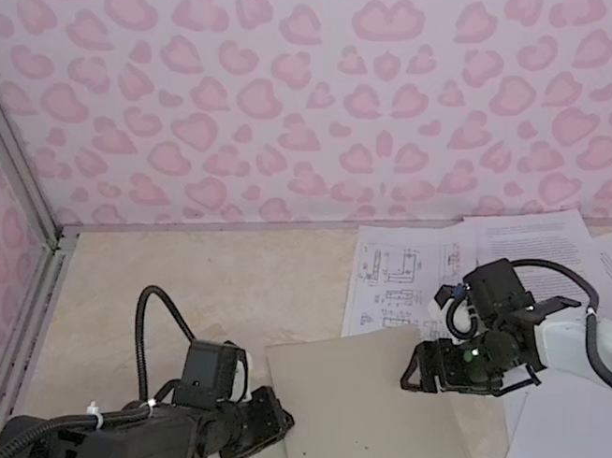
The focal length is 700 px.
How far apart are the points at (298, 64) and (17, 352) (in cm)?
63.3
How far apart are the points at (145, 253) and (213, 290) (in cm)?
14.7
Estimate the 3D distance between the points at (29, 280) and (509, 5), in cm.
90.5
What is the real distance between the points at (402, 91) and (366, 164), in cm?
15.0
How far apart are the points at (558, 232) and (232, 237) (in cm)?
56.9
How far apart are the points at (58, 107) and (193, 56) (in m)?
0.236
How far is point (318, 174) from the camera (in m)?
1.191
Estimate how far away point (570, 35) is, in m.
1.002
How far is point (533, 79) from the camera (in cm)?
105.9
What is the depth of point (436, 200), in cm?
123.3
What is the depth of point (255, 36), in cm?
100.2
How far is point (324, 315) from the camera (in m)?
1.113
